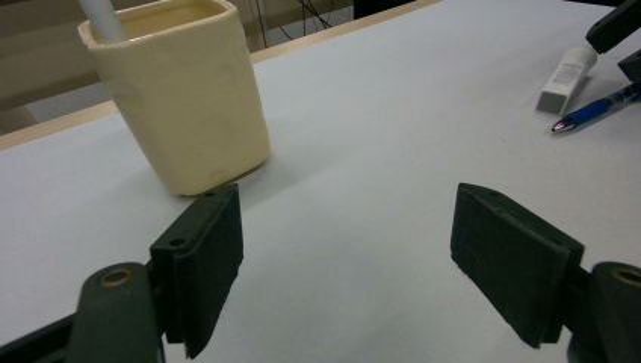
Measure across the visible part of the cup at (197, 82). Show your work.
Actual size: about 8.0 cm
Opposite edges: (116, 103), (252, 68)
Size in the image = sqrt((252 - 116)^2 + (103 - 68)^2) = 140 px
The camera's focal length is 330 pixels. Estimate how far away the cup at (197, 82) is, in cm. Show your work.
Distance from the camera = focal length * actual size / size in the image = 330 * 8.0 / 140 = 18.9 cm
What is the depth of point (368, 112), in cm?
30.2
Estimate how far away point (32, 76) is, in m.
1.254
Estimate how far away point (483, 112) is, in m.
0.282
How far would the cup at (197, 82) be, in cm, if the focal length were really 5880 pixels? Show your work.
Distance from the camera = focal length * actual size / size in the image = 5880 * 8.0 / 140 = 336.0 cm
